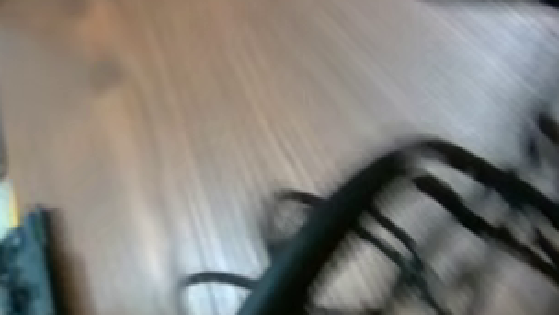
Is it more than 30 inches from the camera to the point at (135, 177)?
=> No.
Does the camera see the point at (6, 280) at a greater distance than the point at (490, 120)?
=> Yes.
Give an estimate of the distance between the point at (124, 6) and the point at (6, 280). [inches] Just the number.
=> 10.8
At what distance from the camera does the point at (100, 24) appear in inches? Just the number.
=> 22.5
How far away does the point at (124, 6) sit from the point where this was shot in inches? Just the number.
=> 21.9
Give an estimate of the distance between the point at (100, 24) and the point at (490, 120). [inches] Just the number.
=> 15.5
